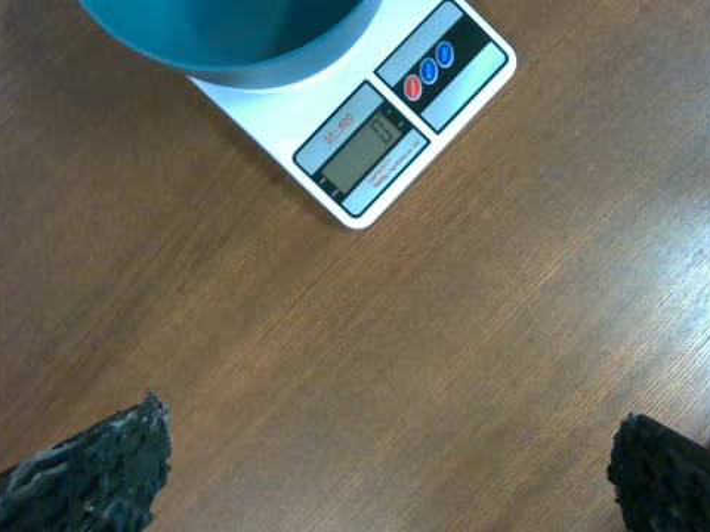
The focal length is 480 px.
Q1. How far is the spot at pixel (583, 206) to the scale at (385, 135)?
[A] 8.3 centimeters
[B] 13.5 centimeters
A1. B

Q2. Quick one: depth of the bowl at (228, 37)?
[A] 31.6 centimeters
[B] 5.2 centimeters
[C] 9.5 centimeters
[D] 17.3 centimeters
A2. A

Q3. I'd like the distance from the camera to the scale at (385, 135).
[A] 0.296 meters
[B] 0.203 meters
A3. A

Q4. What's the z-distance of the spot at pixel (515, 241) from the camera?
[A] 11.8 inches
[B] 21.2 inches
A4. A

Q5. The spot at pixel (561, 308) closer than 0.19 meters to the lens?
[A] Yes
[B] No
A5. B

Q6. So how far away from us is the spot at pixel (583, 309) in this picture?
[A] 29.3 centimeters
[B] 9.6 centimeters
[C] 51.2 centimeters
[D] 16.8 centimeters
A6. A

